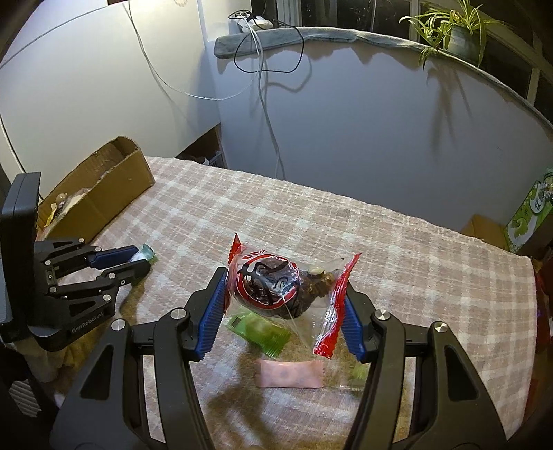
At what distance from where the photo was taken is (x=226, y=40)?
45.6 centimetres

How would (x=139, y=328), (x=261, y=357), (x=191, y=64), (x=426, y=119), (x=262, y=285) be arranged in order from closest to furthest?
(x=139, y=328), (x=262, y=285), (x=261, y=357), (x=426, y=119), (x=191, y=64)

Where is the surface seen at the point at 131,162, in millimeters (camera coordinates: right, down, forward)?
(-202, -76, 236)

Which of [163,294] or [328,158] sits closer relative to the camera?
[163,294]

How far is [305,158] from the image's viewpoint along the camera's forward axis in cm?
67.7

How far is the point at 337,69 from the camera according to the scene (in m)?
0.430

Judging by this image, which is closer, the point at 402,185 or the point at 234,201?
the point at 234,201

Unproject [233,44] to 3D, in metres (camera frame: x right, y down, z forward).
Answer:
(-0.130, -0.510, 0.463)

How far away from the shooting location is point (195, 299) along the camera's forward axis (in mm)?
84

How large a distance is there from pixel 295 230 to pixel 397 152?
19.14 inches

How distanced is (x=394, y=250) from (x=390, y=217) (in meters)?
0.042

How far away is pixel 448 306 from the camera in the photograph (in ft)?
0.441

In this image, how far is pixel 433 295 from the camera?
14.5cm

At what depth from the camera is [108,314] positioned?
10.8 centimetres

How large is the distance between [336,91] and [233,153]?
473 mm

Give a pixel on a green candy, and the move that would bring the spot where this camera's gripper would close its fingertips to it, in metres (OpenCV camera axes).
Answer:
(259, 332), offset (-0.015, 0.049, 0.013)

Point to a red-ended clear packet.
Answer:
(277,284)

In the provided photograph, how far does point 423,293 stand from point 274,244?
148 millimetres

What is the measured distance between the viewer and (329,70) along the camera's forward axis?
44.0 cm
